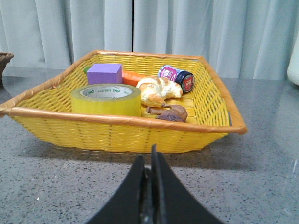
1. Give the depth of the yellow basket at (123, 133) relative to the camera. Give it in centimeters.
28.6
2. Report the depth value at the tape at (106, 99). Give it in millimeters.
343
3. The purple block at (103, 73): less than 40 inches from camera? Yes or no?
yes
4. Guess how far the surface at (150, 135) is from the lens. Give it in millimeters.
288
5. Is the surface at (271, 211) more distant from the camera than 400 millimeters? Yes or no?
no
